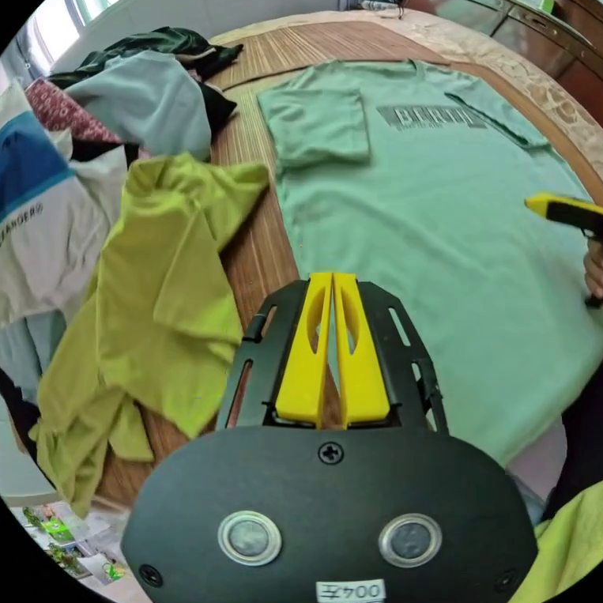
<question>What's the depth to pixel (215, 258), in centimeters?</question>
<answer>It's roughly 27.3 centimeters from the lens.</answer>
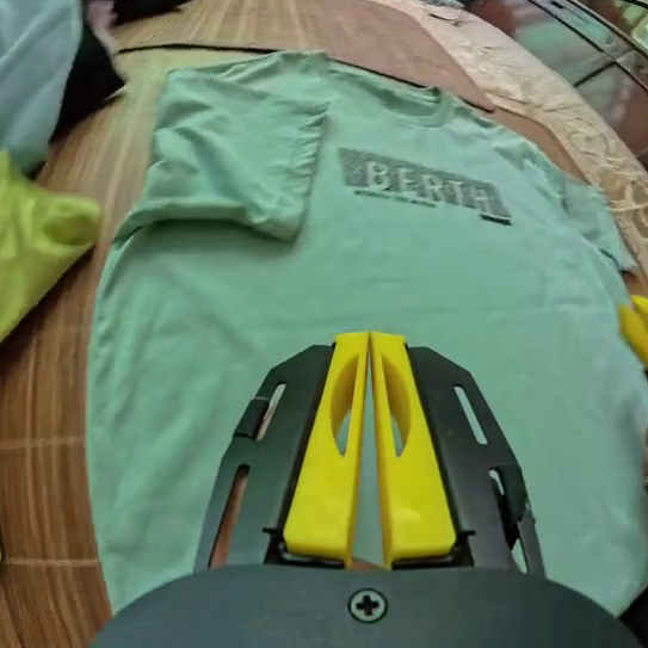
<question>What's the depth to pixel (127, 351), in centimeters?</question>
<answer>It's roughly 22.1 centimeters from the lens.</answer>
